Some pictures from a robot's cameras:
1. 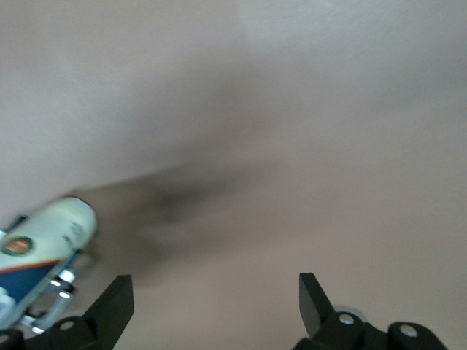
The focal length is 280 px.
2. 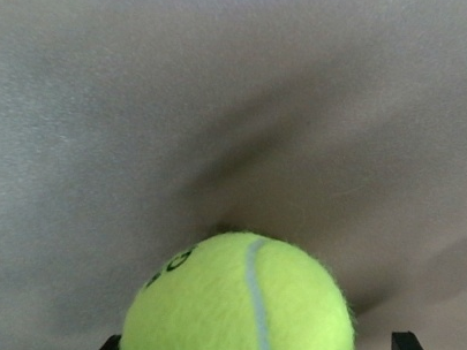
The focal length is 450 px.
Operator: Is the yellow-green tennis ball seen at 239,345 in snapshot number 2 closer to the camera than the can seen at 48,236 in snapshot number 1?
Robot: Yes
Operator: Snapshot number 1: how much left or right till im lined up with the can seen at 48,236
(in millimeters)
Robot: left 207
